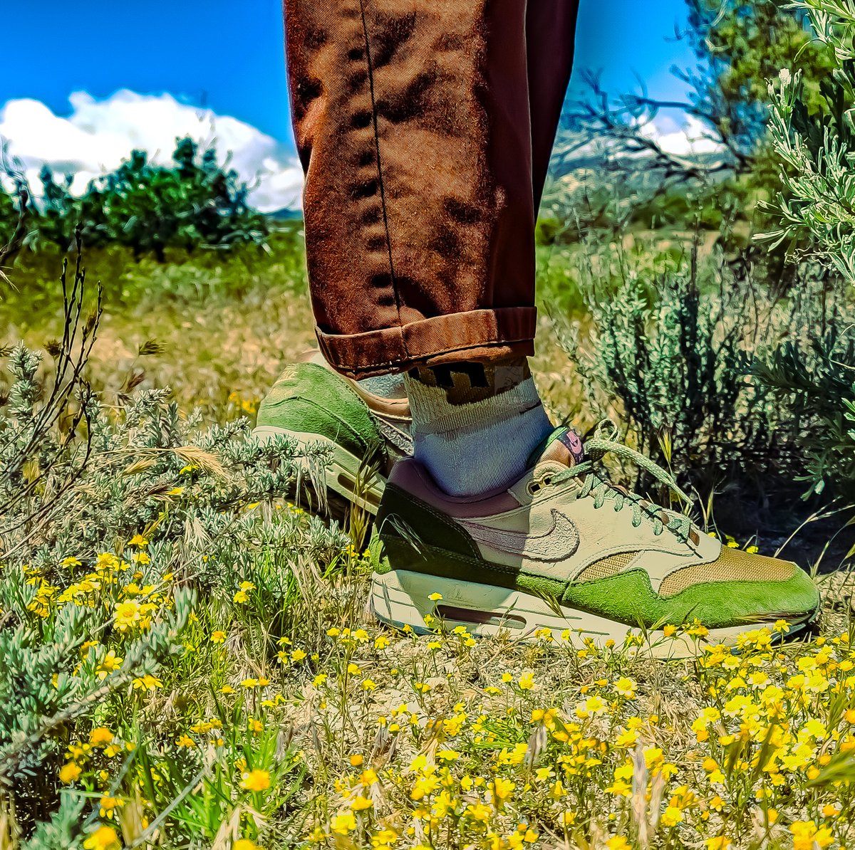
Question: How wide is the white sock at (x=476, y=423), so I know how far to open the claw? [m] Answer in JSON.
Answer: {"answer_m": 0.089}

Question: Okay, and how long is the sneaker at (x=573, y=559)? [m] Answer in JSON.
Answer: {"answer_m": 0.301}

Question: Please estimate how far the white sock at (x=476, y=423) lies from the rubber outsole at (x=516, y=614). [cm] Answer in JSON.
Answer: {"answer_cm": 13.2}

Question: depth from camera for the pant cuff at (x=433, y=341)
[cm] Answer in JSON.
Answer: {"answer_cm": 81.4}

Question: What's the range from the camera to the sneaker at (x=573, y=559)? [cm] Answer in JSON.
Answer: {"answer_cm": 88.7}

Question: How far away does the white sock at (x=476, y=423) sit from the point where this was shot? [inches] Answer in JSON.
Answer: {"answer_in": 35.3}

